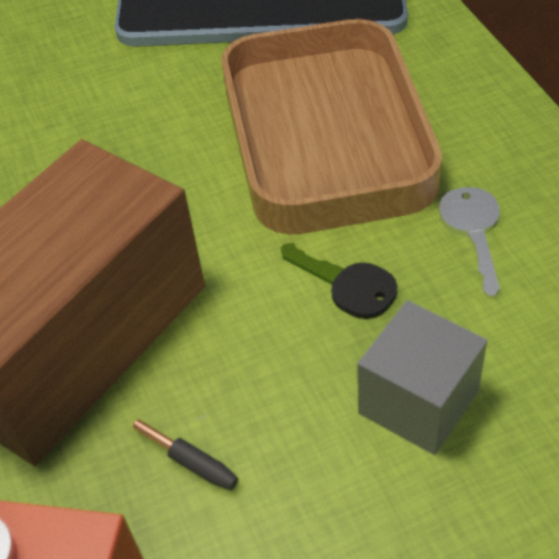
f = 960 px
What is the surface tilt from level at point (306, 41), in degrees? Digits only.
90
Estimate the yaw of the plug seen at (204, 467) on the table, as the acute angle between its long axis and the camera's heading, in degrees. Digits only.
49
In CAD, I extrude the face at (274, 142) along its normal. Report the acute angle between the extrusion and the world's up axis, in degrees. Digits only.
0
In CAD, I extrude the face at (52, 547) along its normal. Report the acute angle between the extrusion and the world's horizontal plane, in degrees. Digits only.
90
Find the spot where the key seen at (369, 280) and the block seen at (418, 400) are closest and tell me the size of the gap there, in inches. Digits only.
0.8
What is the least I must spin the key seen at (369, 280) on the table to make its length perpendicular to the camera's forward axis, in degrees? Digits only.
37
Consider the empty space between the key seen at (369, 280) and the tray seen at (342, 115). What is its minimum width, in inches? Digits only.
0.3
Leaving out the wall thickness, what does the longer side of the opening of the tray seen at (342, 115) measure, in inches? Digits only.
4.2
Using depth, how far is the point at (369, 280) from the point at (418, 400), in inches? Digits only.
3.1
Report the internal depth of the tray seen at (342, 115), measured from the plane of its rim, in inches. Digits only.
0.6
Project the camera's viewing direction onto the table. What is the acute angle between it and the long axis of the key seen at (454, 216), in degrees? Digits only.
8
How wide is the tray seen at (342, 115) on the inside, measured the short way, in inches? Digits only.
3.0
